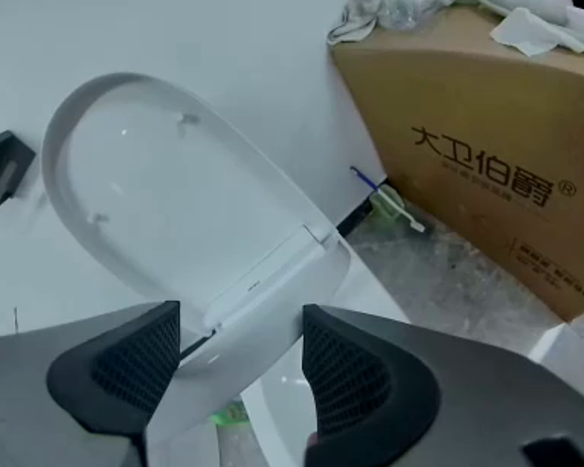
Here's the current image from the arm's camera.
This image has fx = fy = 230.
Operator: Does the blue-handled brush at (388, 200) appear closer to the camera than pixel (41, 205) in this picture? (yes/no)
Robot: no
